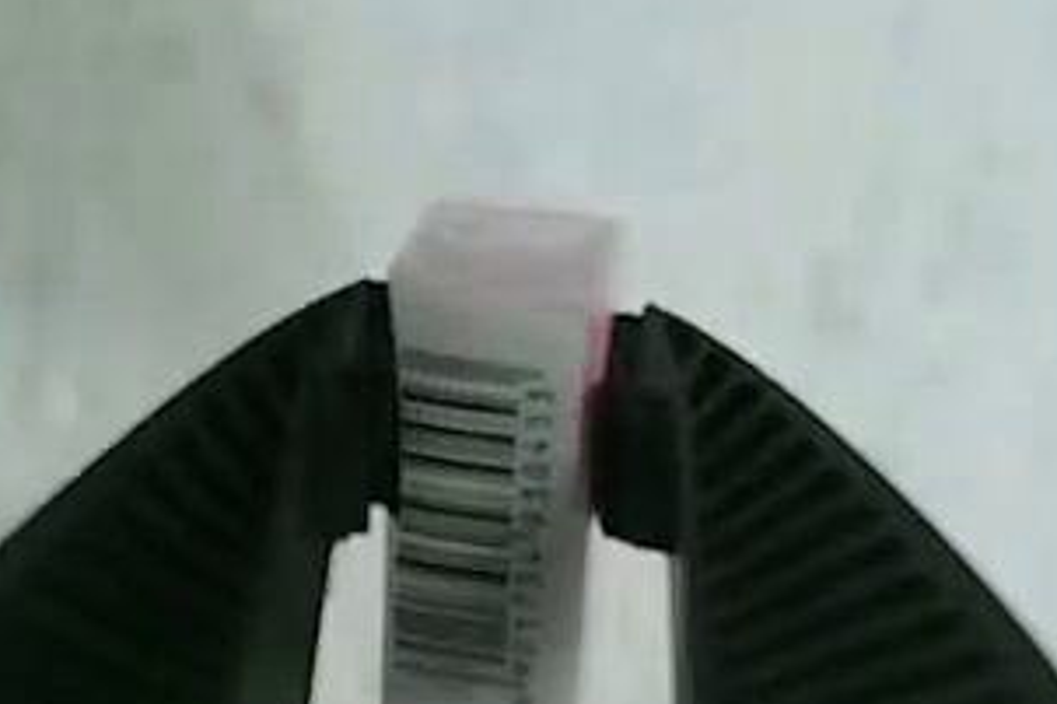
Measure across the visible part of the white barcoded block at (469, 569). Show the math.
True size: about 1.7 cm
Endpoints: (388, 563), (587, 579)
Apparent size = sqrt((587 - 388)^2 + (579 - 563)^2) = 200 px
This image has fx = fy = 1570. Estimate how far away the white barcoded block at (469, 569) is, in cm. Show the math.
Depth = focal length * true size / apparent size = 1570 * 1.7 / 200 = 13.3 cm
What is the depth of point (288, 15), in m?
0.22
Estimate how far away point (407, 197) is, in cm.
22.2
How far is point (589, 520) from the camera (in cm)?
13.1
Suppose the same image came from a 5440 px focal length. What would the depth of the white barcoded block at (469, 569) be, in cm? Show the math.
Depth = focal length * true size / apparent size = 5440 * 1.7 / 200 = 46.2 cm
